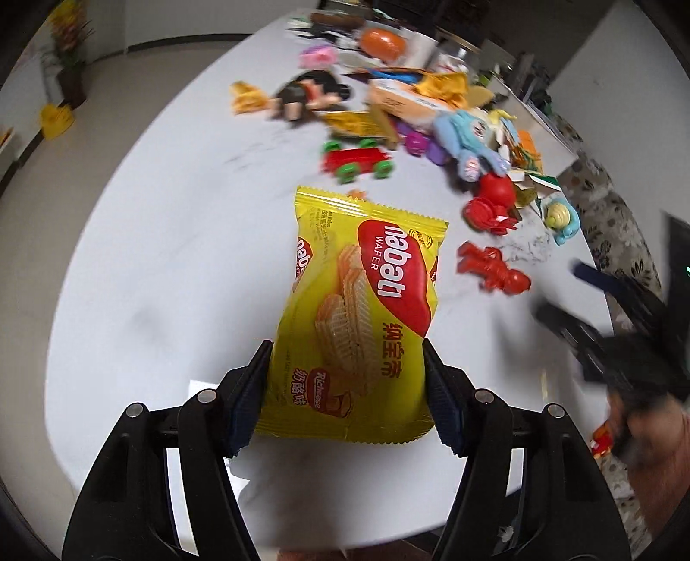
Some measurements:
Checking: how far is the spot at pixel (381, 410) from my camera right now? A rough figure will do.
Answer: The spot at pixel (381, 410) sits about 9 cm away.
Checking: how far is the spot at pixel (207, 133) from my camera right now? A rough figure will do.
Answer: The spot at pixel (207, 133) sits about 21 cm away.
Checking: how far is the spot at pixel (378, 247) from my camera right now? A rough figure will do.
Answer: The spot at pixel (378, 247) sits about 12 cm away.
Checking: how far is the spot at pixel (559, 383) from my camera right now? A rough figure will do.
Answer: The spot at pixel (559, 383) sits about 22 cm away.
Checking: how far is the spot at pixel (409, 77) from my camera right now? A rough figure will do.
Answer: The spot at pixel (409, 77) sits about 29 cm away.
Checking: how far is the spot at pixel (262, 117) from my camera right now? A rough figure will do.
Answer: The spot at pixel (262, 117) sits about 24 cm away.
